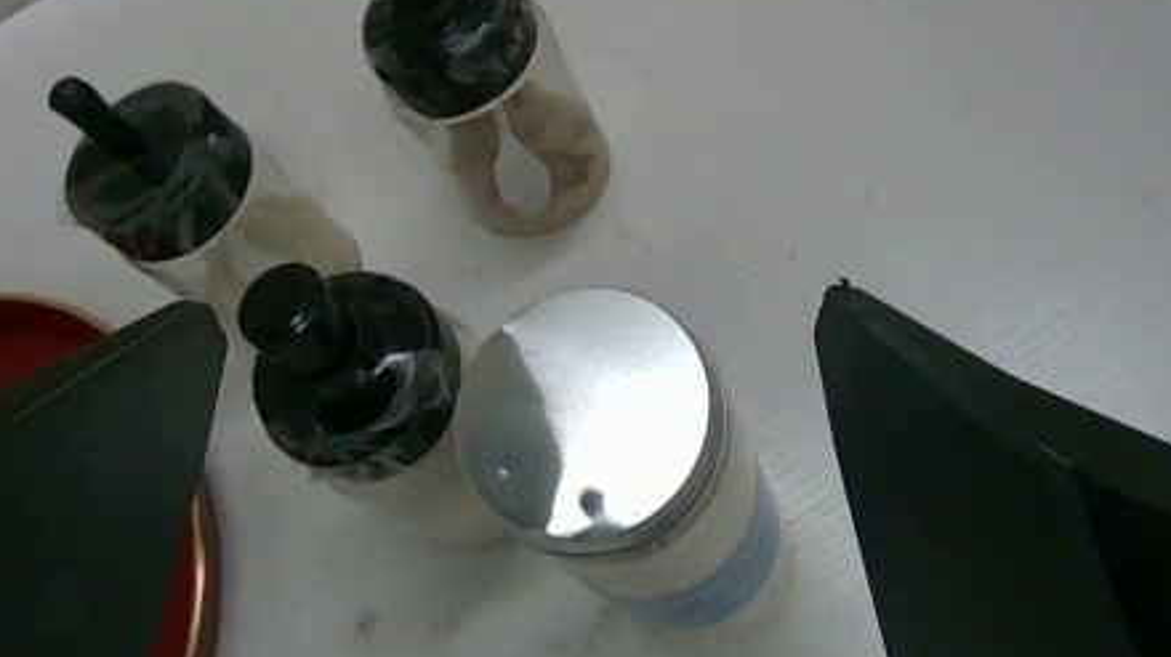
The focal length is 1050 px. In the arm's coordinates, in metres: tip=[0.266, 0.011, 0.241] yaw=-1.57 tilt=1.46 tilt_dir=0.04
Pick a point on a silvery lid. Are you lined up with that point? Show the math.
Silvery lid: pixel (594, 421)
Spot straight below the gripper: (649, 478)
Gap right in the image ≈ -0.011 m
Gap up in the image ≈ 0.013 m
Image right, in the arm's axes = (cos(yaw), sin(yaw)) = (cos(-1.57), sin(-1.57)) = (0.001, -1.000)
Image up, in the arm's axes = (-sin(yaw), cos(yaw)) = (1.000, 0.001)
Move = gap right * image right + gap up * image up = -0.011 * (0.001, -1.000) + 0.013 * (1.000, 0.001) = (0.013, 0.011) m
New position = tip + move = (0.266, 0.011) + (0.013, 0.011) = (0.279, 0.022) m
Length of the move = sqrt(0.013^2 + 0.011^2) = 0.017 m
Lined up (within 0.02 m)? 0.017 < 0.02, so yes
